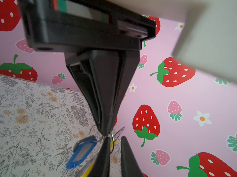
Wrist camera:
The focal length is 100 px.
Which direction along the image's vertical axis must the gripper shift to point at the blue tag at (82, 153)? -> down
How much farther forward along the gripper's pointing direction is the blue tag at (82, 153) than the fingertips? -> 7 millimeters
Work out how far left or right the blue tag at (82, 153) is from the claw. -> left: 36 millimeters
